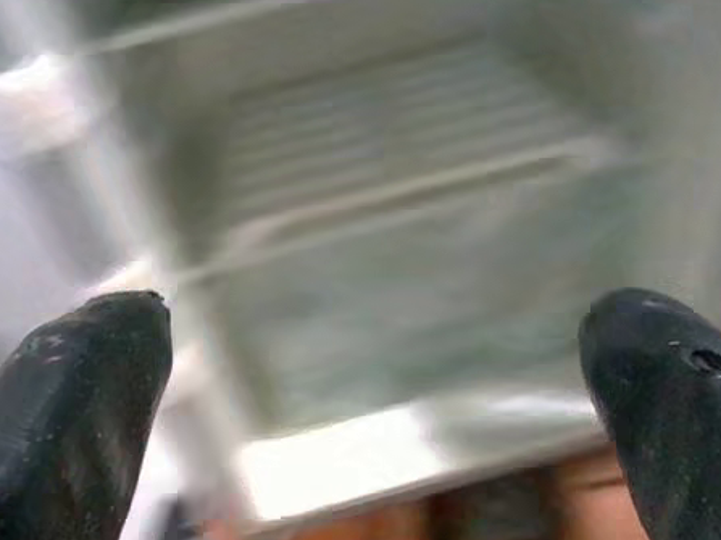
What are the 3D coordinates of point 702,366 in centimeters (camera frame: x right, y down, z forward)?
(3.9, 1.1, 7.5)

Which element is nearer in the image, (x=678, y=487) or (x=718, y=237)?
(x=678, y=487)

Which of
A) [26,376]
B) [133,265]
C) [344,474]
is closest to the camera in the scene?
[26,376]

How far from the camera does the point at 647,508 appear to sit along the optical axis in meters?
0.083

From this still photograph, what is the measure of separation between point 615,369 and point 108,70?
1.299 feet

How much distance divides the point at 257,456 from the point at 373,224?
0.270 meters

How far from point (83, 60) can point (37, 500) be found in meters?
0.361

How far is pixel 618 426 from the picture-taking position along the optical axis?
0.090 metres

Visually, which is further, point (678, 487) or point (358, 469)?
point (358, 469)

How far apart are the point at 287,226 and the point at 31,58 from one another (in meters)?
0.226

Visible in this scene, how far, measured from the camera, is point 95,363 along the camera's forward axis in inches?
2.86

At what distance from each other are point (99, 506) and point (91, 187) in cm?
30.6

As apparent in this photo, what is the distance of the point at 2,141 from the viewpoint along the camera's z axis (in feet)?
1.022

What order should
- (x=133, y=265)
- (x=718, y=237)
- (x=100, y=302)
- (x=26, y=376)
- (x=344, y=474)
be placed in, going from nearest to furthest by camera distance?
(x=26, y=376) → (x=100, y=302) → (x=133, y=265) → (x=718, y=237) → (x=344, y=474)

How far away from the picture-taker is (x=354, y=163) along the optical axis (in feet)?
1.771

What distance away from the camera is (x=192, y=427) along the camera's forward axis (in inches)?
18.60

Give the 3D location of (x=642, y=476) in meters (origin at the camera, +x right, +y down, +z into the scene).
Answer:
(0.036, 0.026, 0.084)

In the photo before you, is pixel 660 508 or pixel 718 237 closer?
pixel 660 508

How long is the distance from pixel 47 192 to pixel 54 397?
0.299m

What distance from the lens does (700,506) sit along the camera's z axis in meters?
0.072

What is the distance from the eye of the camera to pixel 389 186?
50.7 cm

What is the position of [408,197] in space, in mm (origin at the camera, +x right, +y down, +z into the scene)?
(36, -55, 501)

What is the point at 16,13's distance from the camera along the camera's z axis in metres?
0.295
